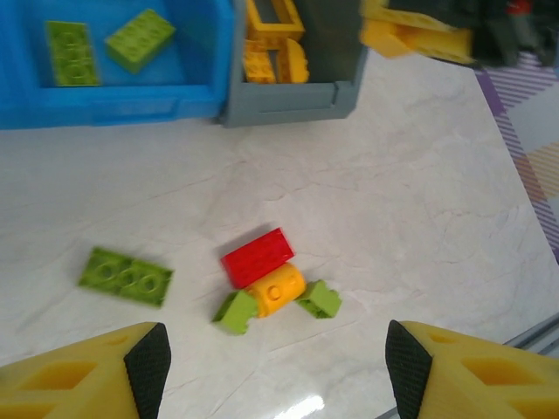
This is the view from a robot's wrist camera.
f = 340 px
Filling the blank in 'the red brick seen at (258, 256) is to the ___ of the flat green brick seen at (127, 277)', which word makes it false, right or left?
Left.
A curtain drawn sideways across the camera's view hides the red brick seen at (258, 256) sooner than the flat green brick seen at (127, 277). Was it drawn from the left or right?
Right.
